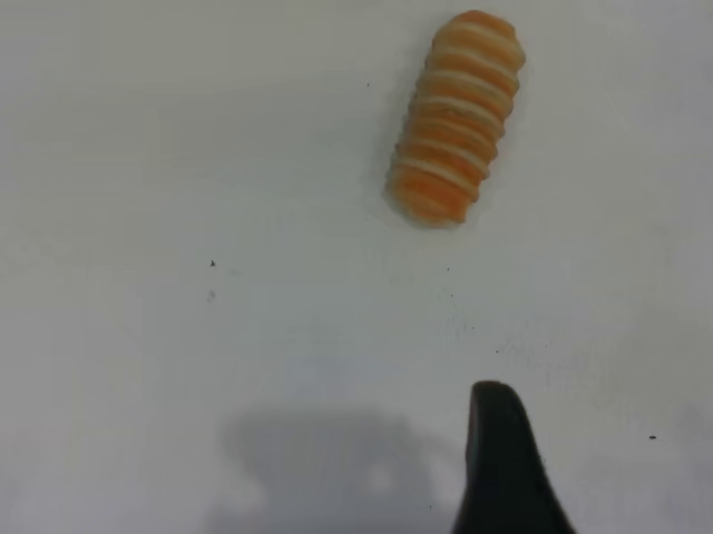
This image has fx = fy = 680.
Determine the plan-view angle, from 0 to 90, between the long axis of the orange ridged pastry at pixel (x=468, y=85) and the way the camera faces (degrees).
17 degrees.
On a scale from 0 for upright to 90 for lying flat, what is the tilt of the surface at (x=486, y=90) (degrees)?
75 degrees.
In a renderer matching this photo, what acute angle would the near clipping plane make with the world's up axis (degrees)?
76 degrees.
